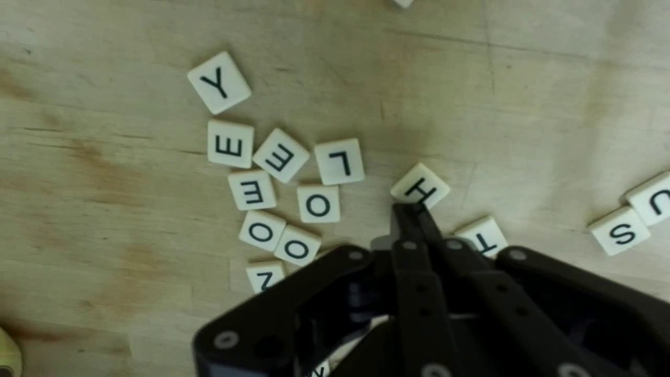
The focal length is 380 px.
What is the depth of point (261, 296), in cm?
10.0
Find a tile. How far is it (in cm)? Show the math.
Location: (215, 77)
Edge pixels: (199, 95), (239, 72)
Size in the image = sqrt((239 - 199)^2 + (95 - 72)^2) = 46 px
True size: about 1.9 cm
Distance from the camera = focal length * true size / size in the image = 380 * 1.9 / 46 = 15.7 cm
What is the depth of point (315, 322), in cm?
10.2
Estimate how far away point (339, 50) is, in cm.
14.4
